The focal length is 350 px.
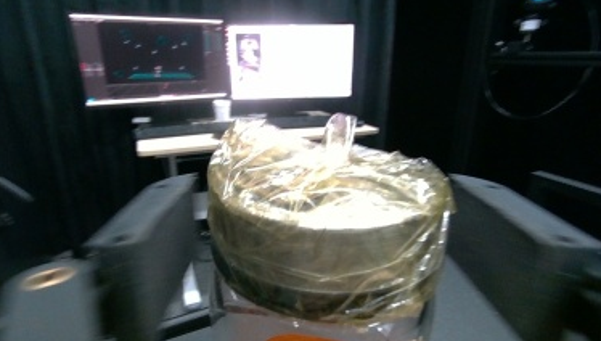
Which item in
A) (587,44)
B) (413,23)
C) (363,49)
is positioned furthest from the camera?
(363,49)

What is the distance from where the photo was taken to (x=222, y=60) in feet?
6.114

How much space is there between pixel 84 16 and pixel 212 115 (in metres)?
0.735

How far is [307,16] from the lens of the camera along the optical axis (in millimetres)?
2057

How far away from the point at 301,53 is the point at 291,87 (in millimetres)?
184

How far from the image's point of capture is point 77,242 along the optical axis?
1914 millimetres

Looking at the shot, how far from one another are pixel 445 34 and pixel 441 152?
0.429 metres

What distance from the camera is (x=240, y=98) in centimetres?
193.6

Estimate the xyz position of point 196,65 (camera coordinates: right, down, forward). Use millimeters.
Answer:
(-542, -548, 1807)

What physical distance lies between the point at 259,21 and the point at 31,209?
1.481 metres

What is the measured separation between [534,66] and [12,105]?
2.157m

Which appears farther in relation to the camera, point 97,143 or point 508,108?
point 97,143

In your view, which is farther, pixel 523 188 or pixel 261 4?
pixel 261 4

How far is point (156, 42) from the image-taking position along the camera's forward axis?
169.0 centimetres

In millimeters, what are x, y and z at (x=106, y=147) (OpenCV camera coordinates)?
(-1061, -128, 1864)

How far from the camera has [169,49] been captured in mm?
1726

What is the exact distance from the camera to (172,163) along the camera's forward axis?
1782mm

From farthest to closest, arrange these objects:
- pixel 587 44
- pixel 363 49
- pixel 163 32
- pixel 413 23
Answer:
1. pixel 363 49
2. pixel 163 32
3. pixel 413 23
4. pixel 587 44

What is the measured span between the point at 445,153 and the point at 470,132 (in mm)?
144

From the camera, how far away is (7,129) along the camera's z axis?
59.58 inches

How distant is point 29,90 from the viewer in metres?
1.637

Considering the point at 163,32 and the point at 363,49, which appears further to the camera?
the point at 363,49

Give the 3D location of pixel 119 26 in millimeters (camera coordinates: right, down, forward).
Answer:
(-843, -670, 1595)
